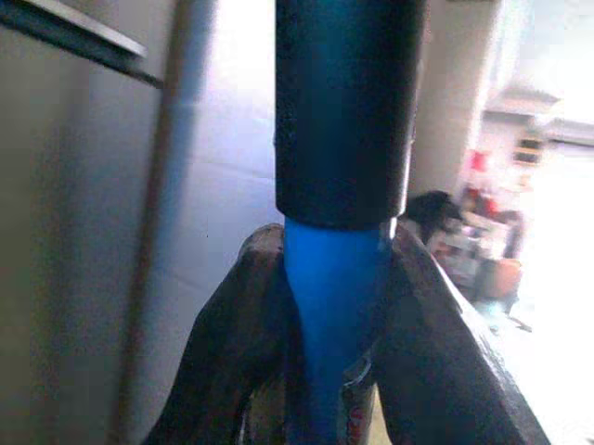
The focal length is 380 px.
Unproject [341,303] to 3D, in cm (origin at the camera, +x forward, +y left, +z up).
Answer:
(6.7, -0.8, -1.5)

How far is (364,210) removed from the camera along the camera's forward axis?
6.1cm

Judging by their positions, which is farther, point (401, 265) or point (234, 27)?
point (234, 27)

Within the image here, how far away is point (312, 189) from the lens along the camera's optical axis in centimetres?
6.1

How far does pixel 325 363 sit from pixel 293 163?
0.124 feet

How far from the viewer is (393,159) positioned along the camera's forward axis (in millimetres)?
62

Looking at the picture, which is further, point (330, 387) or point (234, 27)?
point (234, 27)

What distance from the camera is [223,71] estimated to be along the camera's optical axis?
66.5 cm

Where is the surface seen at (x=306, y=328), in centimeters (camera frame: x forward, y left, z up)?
(6.9, -0.2, -2.1)

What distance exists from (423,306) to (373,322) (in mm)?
11

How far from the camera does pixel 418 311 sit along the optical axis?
2.49 inches

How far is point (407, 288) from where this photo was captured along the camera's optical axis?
0.066 m

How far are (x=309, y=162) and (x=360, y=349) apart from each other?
0.037 metres

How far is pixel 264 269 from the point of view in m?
0.069

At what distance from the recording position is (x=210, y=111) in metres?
0.672

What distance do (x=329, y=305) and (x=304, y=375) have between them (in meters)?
0.016

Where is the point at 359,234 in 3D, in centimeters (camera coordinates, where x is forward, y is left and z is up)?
(6.3, -1.0, -0.3)

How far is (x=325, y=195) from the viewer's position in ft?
0.198

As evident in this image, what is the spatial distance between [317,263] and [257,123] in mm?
645
